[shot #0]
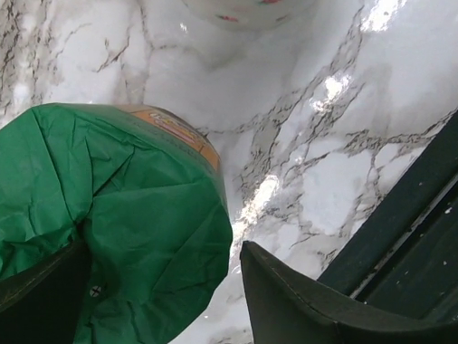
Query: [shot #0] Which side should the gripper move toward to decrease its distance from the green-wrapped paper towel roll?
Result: left
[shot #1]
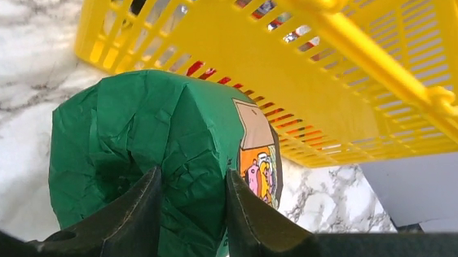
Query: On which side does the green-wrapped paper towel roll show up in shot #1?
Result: left
